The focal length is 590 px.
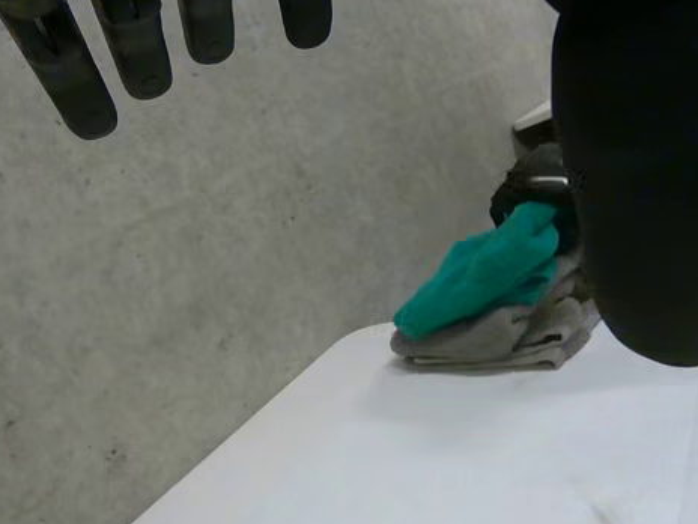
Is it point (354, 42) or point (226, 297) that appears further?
point (354, 42)

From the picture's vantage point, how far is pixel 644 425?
435 millimetres

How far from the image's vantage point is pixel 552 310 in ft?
1.937

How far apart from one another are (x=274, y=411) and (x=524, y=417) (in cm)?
37.8

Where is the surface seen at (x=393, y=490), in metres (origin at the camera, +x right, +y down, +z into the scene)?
(0.036, 0.188, 0.486)

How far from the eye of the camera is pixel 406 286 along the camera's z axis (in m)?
1.150

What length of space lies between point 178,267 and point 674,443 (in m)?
0.585

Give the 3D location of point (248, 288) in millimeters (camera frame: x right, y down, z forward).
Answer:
(-145, 38, 851)

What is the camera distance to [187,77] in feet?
2.778

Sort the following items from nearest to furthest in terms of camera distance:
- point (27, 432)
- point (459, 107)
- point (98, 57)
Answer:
point (27, 432)
point (98, 57)
point (459, 107)

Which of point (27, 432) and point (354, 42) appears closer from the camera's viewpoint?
point (27, 432)

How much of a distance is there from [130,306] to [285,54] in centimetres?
54.3

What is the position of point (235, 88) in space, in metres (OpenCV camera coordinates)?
(-0.177, -0.271, 0.916)

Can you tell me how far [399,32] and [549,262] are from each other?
0.929 meters

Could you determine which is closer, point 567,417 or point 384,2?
point 567,417

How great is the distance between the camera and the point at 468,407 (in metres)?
0.564

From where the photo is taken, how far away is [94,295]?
671mm

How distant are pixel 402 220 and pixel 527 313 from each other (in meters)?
0.623

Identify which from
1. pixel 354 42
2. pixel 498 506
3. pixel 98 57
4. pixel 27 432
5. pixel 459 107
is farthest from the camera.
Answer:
pixel 459 107

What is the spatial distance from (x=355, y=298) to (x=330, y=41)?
496 millimetres

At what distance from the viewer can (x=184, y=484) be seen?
2.250 ft

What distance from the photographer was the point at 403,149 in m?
1.249

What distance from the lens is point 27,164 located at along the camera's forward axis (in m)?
0.644
